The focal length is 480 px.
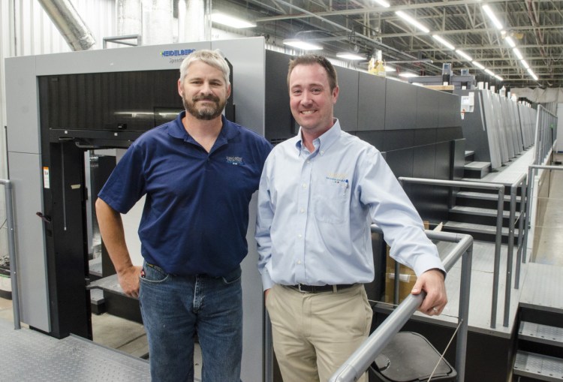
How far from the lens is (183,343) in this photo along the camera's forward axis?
2.01 metres

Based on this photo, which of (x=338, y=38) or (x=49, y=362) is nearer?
(x=49, y=362)

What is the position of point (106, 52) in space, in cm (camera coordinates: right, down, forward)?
(-105, -83, 289)

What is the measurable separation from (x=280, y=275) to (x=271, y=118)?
43.0 inches

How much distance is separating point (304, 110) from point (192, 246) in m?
0.67

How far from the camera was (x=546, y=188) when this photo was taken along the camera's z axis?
11.6m

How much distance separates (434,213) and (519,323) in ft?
6.46

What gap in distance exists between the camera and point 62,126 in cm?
318

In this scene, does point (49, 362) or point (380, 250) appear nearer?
point (49, 362)

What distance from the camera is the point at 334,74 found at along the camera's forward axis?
1.79m

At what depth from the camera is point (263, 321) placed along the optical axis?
8.73 feet

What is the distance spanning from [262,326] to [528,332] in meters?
2.67

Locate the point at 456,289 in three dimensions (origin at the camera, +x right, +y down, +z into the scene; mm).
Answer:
(1615, 906, 4434)

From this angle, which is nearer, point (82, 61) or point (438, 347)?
point (82, 61)

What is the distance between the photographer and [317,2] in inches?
421

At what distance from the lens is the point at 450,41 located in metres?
18.1

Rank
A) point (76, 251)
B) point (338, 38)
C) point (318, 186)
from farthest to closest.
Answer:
point (338, 38), point (76, 251), point (318, 186)

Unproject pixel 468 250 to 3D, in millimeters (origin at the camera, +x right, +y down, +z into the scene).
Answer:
(825, 261, 2119)

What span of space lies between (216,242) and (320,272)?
0.44 metres

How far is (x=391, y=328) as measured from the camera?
4.05 feet

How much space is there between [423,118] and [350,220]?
4469 mm

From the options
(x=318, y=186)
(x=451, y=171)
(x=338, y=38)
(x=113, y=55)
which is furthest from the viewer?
(x=338, y=38)

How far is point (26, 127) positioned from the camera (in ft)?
11.0
